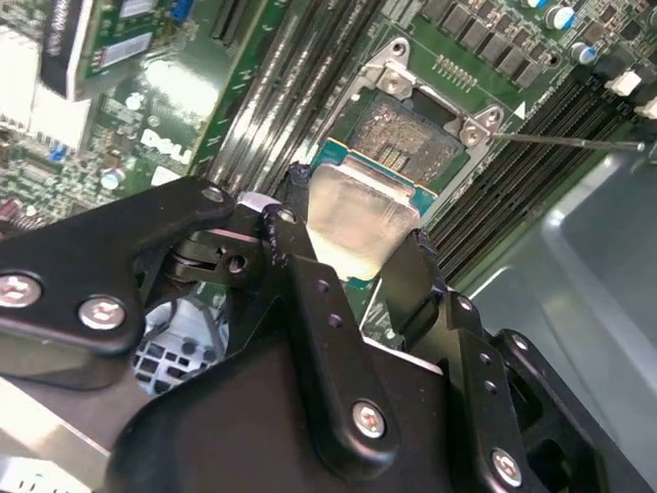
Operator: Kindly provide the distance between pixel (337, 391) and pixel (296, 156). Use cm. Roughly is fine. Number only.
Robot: 16
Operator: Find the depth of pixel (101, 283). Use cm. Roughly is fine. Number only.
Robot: 6
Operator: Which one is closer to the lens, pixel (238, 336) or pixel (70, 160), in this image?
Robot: pixel (238, 336)
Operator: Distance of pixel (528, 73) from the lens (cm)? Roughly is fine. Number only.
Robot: 18
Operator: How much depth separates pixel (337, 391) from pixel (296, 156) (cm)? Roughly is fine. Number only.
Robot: 14
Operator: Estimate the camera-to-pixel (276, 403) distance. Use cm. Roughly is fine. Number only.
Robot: 6
